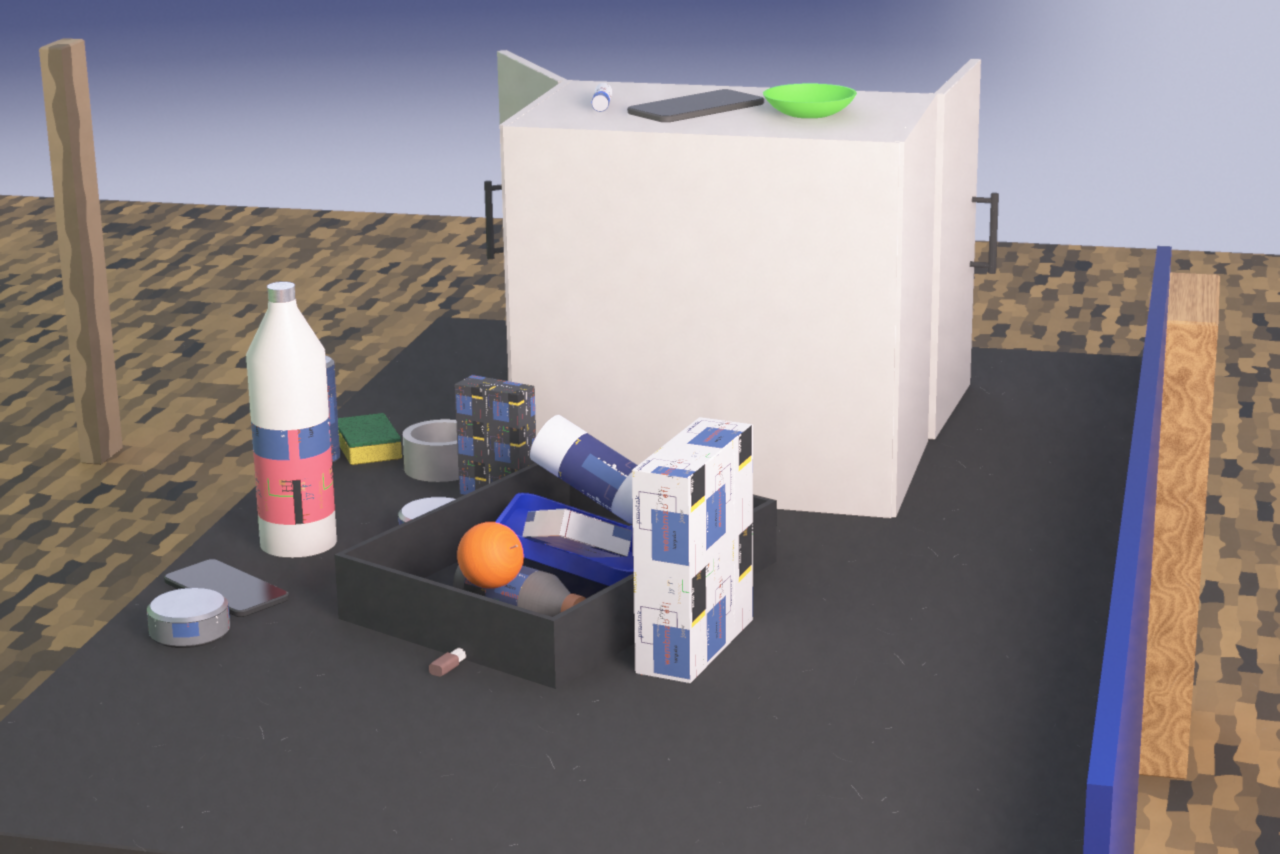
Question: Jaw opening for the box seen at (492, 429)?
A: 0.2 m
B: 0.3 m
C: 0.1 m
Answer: C

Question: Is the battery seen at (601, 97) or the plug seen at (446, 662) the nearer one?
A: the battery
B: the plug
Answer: B

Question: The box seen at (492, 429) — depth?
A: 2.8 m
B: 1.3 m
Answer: A

